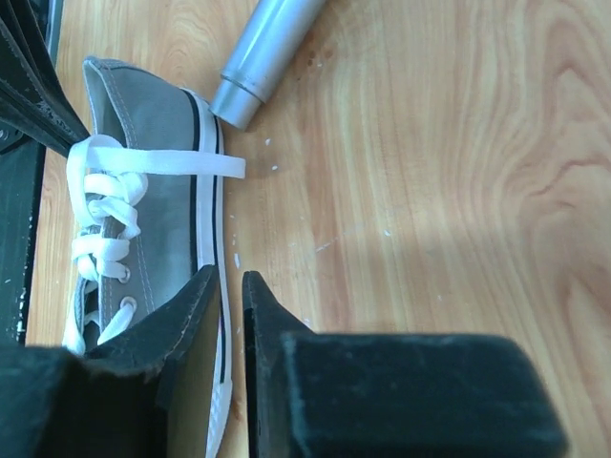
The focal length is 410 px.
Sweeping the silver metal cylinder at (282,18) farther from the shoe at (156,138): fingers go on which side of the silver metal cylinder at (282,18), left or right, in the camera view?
Left

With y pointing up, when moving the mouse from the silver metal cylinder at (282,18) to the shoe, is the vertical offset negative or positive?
Negative

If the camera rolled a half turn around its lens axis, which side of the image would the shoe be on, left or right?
Right

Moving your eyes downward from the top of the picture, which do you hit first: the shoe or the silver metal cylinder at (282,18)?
The silver metal cylinder

